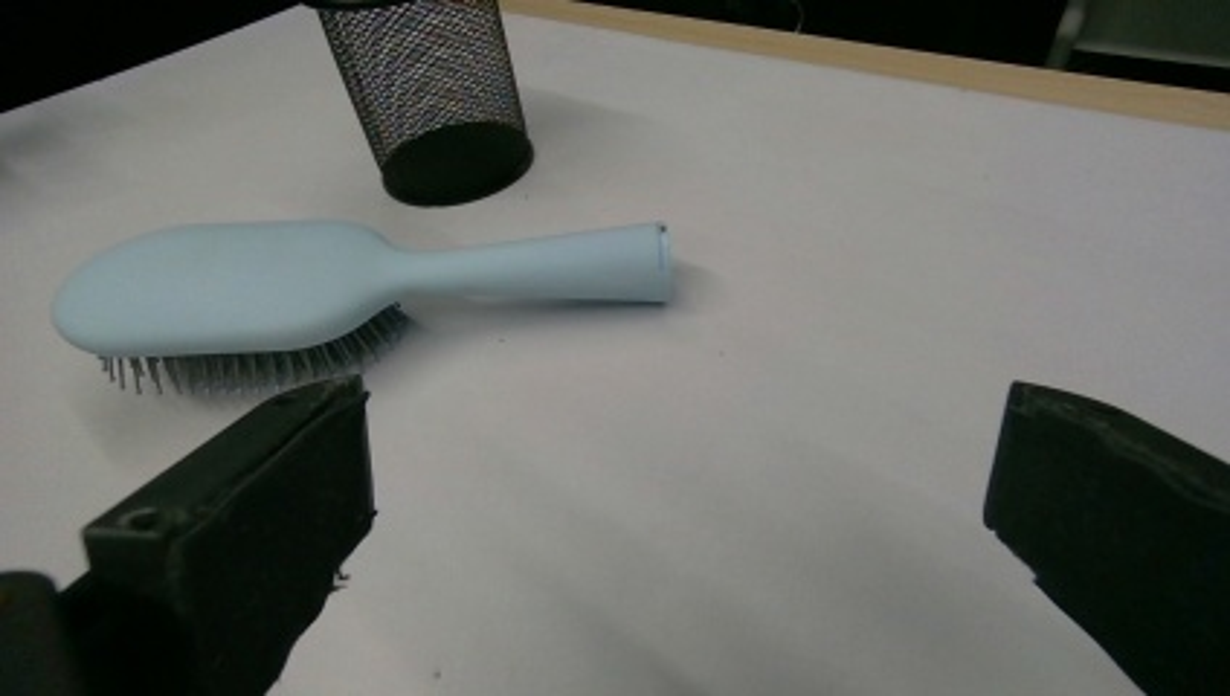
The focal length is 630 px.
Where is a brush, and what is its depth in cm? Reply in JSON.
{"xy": [288, 285], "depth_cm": 22.2}
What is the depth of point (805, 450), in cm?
19.6
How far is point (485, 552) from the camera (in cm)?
18.4
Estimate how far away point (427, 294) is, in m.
0.236
